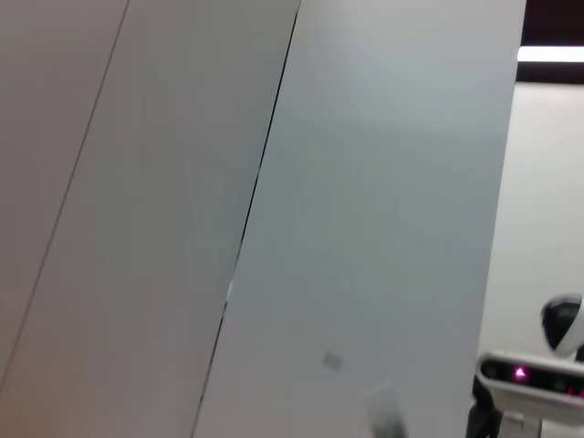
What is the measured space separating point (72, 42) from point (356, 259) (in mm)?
510

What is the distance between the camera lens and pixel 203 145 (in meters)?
0.810

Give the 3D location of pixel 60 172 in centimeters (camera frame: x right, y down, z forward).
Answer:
(-23.2, -5.1, 57.5)

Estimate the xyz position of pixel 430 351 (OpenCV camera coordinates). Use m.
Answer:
(0.207, 0.189, 0.807)

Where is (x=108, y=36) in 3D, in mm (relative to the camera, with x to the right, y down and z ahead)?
(-197, -205, 619)

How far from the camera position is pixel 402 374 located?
0.807m

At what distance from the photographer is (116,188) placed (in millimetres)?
654

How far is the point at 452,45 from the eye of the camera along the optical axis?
3.131 feet

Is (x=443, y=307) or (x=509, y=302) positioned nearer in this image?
(x=443, y=307)

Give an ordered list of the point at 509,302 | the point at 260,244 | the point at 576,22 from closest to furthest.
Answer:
the point at 260,244 < the point at 509,302 < the point at 576,22

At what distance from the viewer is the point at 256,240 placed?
3.066 feet

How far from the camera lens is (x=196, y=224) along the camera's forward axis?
816 mm

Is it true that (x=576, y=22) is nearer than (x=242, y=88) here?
No

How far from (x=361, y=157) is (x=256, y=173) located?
0.184 metres

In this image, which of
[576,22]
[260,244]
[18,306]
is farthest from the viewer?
[576,22]

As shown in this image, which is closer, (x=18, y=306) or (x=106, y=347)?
(x=18, y=306)

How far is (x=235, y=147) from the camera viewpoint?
0.898 metres

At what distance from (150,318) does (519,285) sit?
202.2cm

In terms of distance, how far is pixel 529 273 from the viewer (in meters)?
2.384

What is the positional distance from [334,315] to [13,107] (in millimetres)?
535

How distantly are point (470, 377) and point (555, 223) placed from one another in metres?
1.902

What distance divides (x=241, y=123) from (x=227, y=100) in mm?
56

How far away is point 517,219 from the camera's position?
247.6 centimetres
